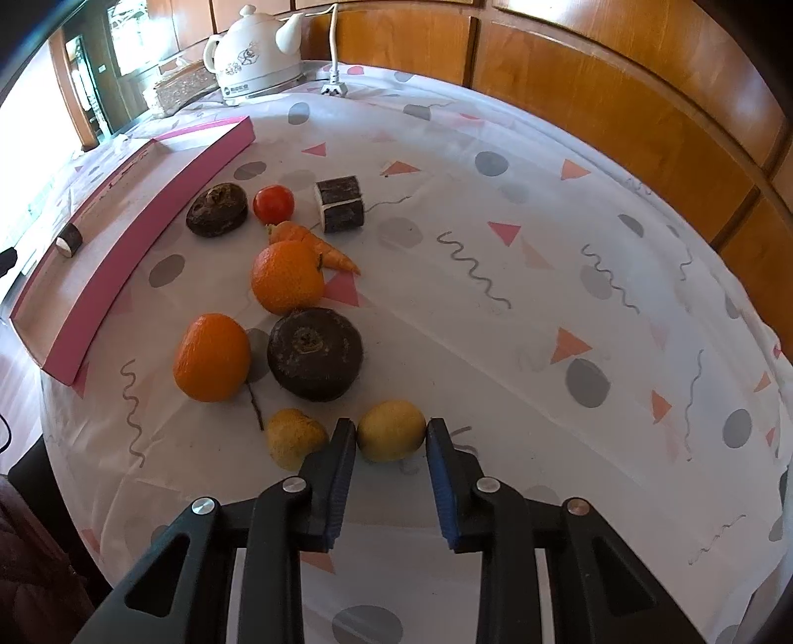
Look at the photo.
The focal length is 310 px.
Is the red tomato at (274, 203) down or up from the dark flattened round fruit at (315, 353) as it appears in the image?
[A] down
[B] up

B

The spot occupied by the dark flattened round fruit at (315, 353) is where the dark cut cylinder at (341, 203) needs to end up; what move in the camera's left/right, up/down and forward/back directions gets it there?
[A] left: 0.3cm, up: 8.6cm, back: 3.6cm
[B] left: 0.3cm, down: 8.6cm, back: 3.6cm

B

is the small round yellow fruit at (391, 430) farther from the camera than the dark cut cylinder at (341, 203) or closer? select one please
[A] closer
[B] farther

A

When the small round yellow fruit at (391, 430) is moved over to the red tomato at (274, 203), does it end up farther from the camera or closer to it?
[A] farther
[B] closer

A

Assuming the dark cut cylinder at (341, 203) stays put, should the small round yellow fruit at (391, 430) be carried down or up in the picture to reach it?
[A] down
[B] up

B

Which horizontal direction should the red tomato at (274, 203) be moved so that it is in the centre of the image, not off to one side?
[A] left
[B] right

B

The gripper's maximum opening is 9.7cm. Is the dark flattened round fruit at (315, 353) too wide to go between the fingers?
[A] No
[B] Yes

A

